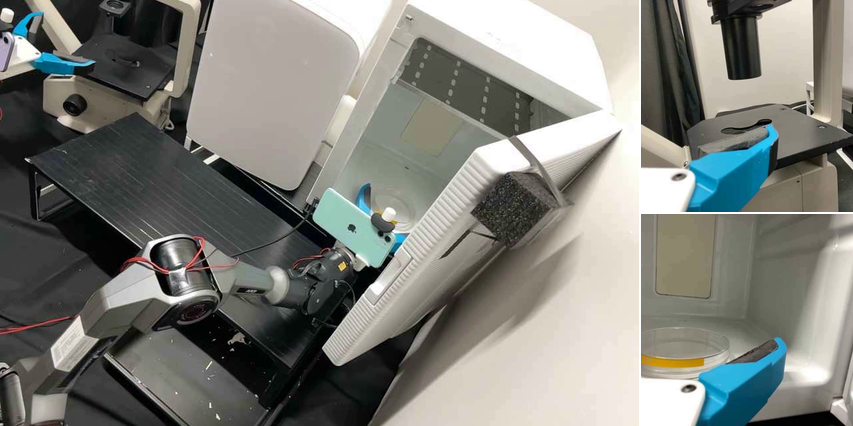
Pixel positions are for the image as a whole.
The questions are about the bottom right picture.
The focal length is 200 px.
Compute the depth of the point at (852, 382) in camera coordinates. In millimeters, please.
150
What's the range from the camera to the point at (676, 245) (millimeters)?
353
Tell me the distance from the camera to the point at (826, 234). In millimeters, please.
184
Compute the depth of the point at (808, 256) in camera coordinates. In millimeters, please.
209
Report the depth value at the point at (762, 281). In millimeters, please.
331
